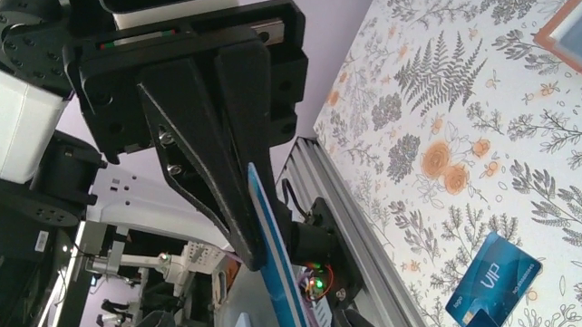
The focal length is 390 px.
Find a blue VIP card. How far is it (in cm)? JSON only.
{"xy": [504, 269], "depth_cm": 31.7}
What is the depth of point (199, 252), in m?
1.143
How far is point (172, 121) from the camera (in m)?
0.137
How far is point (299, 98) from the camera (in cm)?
19.7
